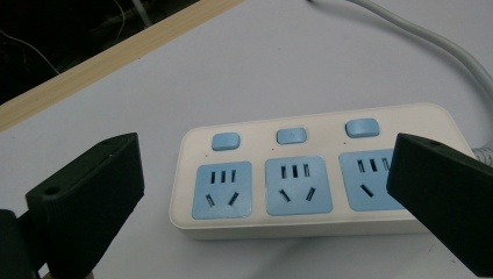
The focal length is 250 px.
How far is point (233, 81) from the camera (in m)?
0.238
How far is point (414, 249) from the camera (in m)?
0.135
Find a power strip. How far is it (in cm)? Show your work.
Position in the image: (279, 177)
Opposite edges: (318, 115), (322, 235)
Size in pixels = sqrt((322 - 318)^2 + (235 - 115)^2) = 120 px
Actual size ≈ 7.2 cm
Distance = focal length * actual size / size in pixels = 250 * 7.2 / 120 = 15.0 cm
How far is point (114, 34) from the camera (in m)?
1.516
